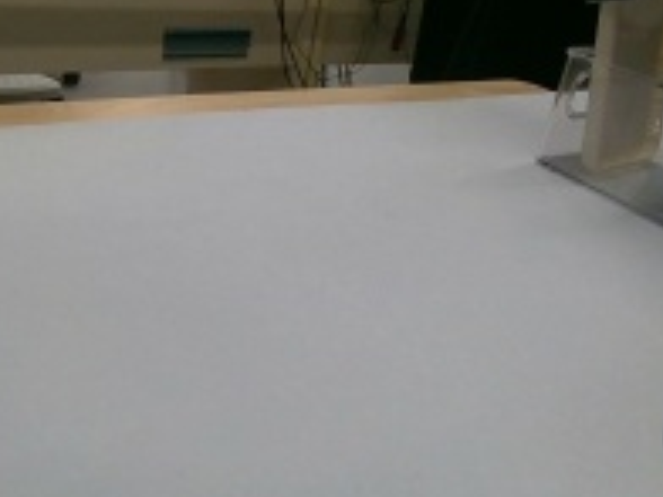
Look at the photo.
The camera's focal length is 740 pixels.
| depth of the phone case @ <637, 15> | 18.8 inches |
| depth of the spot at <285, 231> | 13.8 inches |
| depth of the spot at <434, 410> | 9.9 inches |
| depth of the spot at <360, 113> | 21.0 inches |
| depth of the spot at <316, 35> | 68.3 inches |
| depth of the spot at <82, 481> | 7.6 inches |
